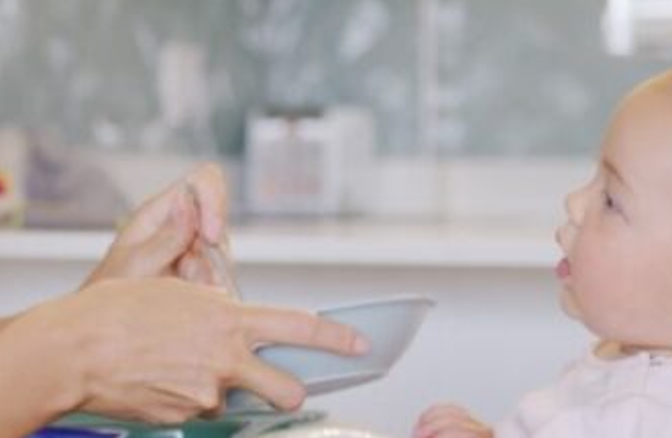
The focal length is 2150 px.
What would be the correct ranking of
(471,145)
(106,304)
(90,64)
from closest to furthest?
(106,304), (90,64), (471,145)

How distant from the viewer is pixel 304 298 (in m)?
2.43

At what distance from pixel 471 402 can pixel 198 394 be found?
125cm

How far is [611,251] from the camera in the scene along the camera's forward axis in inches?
51.3

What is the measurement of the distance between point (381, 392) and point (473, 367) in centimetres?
12

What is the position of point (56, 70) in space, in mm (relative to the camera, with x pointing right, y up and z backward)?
(-443, 235, -3393)

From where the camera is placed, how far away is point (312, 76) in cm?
441

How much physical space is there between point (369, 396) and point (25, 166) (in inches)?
35.5

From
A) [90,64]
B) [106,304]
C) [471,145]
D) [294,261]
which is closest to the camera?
[106,304]

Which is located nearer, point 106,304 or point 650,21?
point 106,304

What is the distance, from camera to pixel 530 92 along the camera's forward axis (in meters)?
4.24

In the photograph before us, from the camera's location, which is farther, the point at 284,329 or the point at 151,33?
the point at 151,33

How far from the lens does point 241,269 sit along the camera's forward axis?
7.88ft

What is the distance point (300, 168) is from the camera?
3.96m

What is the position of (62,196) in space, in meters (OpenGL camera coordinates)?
(-0.39, 0.03, -3.06)

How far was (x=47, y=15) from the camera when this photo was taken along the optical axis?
133 inches

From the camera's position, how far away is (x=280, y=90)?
4.41 m

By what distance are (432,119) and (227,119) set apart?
0.43 metres

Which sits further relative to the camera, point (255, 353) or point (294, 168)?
point (294, 168)

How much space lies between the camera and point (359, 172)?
416 cm

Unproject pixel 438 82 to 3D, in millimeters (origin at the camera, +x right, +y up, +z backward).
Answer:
(206, 273, -4322)

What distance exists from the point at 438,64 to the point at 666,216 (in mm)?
3049

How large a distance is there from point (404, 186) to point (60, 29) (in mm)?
1079
